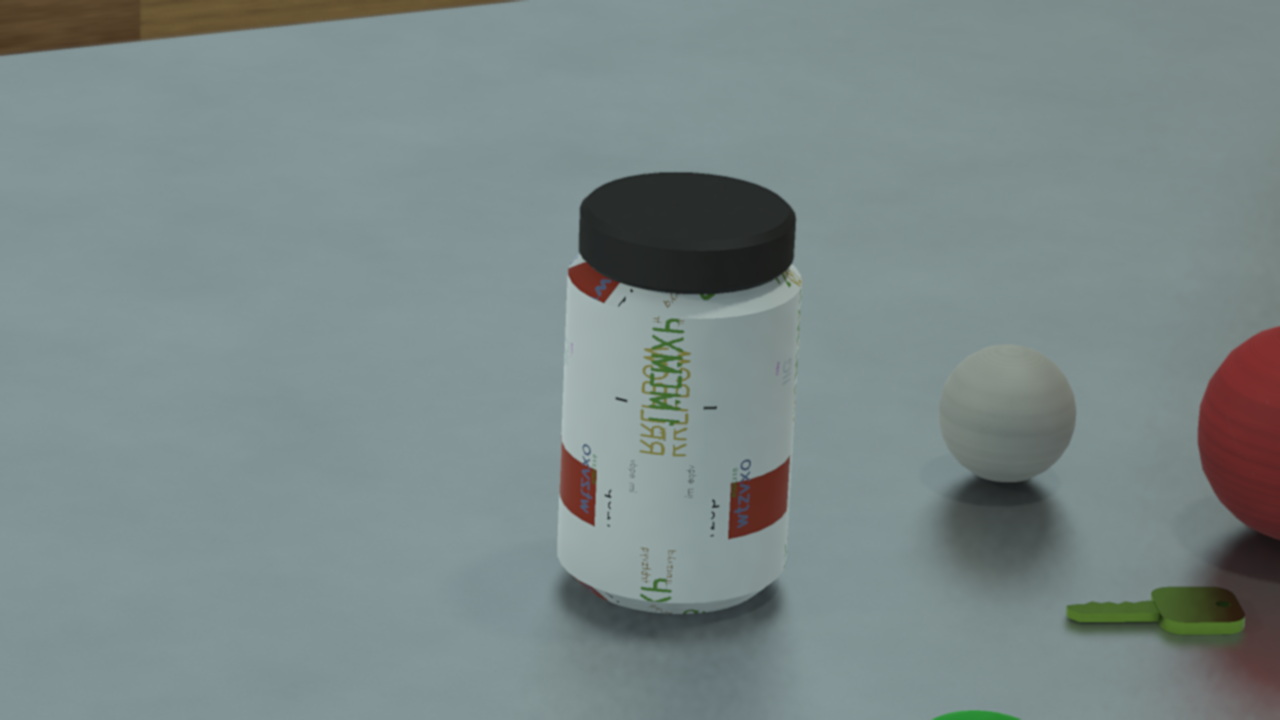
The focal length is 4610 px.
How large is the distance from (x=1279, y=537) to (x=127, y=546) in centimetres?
32.1

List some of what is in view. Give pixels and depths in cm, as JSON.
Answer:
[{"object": "key", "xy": [1172, 610], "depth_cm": 124.8}, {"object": "jar", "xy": [679, 392], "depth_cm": 121.1}]

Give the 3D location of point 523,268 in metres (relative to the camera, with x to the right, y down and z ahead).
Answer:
(-0.037, -0.029, 1.481)

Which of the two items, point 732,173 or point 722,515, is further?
point 732,173

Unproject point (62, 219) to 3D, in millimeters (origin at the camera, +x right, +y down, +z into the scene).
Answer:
(-189, -46, 1505)

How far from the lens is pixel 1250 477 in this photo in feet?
4.188

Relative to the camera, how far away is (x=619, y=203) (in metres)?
1.224

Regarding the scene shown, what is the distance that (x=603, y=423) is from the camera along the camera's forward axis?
1.222 m

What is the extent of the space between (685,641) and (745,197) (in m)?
0.120

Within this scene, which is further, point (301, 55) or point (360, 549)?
point (301, 55)

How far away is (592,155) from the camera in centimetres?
158.6

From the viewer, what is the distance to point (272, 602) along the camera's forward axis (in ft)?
4.061

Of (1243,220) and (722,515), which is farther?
(1243,220)

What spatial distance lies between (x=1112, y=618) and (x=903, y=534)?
76mm

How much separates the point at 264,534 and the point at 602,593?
4.01 inches

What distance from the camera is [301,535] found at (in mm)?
1279

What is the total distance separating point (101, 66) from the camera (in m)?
1.653

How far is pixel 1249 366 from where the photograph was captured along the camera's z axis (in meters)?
1.283
